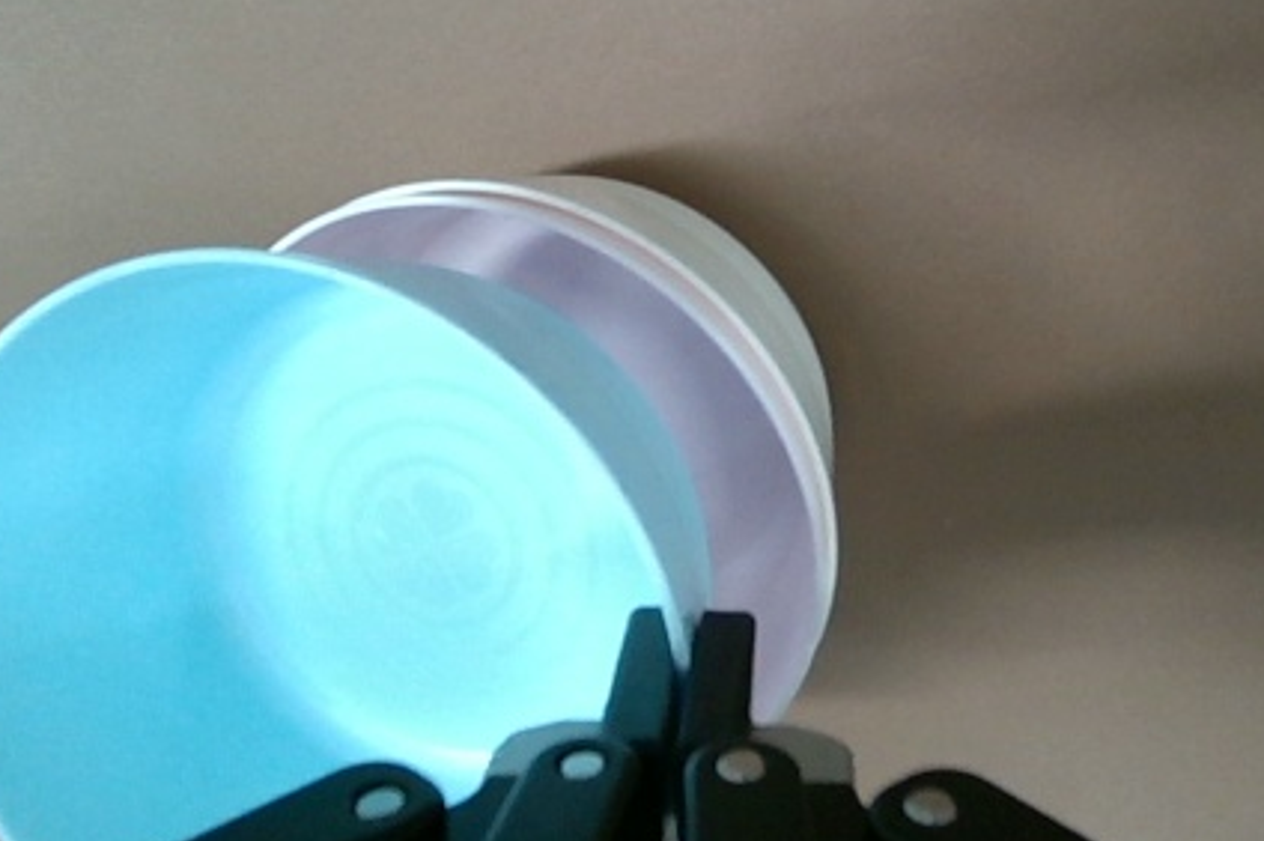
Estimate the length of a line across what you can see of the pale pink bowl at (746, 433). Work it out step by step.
Actual size ≈ 10.0 cm
Edges: (441, 180), (837, 561)
Apparent size = √((837 − 441)² + (561 − 180)²) = 550 px
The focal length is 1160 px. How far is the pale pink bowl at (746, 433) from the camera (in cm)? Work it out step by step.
Distance from the camera = focal length × actual size / apparent size = 1160 × 10.0 / 550 = 21.1 cm
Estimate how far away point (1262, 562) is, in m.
0.218
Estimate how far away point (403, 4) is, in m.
0.226
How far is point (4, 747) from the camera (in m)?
0.164
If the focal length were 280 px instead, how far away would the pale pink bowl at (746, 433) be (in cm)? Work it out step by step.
Distance from the camera = focal length × actual size / apparent size = 280 × 10.0 / 550 = 5.1 cm
